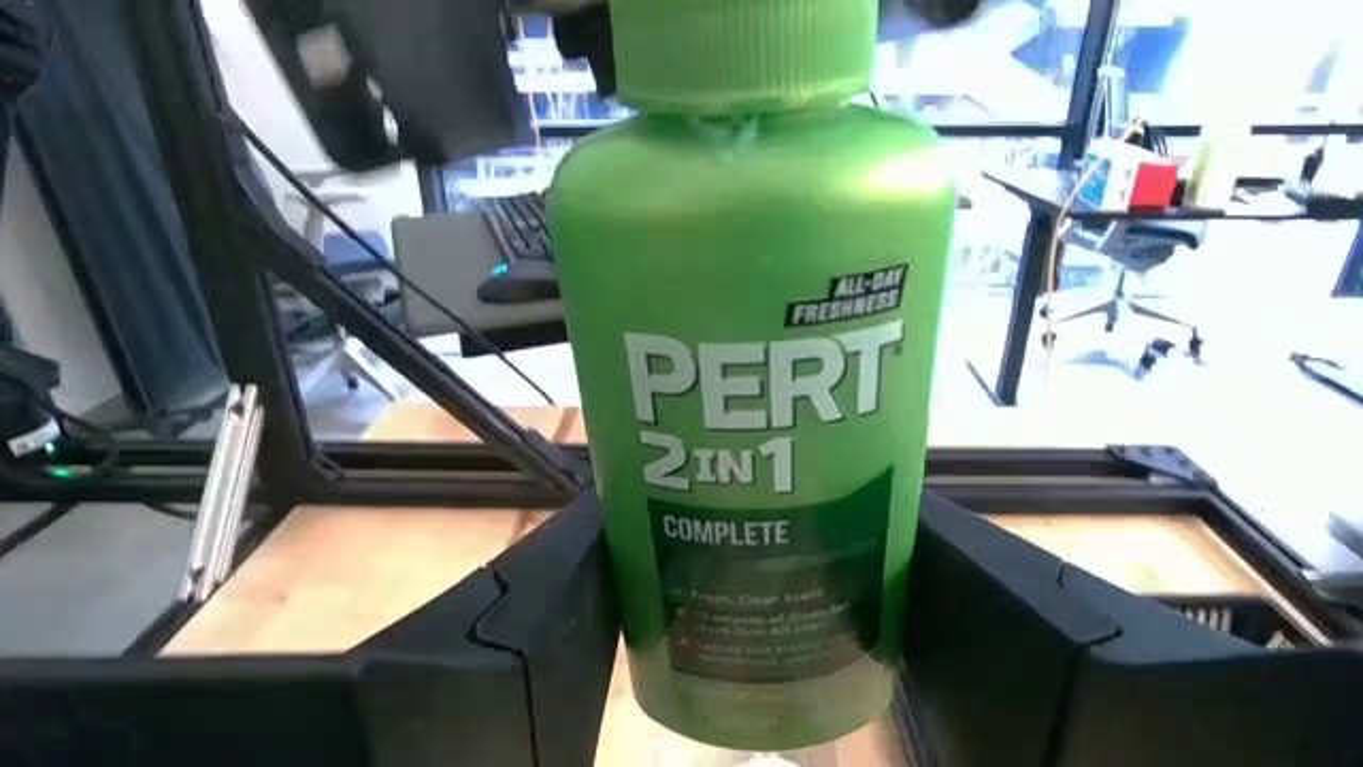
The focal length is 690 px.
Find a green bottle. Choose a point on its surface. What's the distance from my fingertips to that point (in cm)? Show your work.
Where the fingertips would meet: at (763, 501), depth: about 10.9 cm
Green bottle: at (754, 205), depth: about 5.9 cm
Forward = object depth - fingertip depth = 5.9 - 10.9 = -5.0 cm
Right of the fingertips: about -0.6 cm
Down from the fingertips: about -3.4 cm
Total distance = sqrt(forward^2 + right^2 + down^2) = sqrt((-5.0)^2 + (-0.6)^2 + (-3.4)^2) = 6.1 cm
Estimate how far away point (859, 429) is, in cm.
7.0
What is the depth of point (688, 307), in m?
0.064
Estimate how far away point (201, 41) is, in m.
0.425
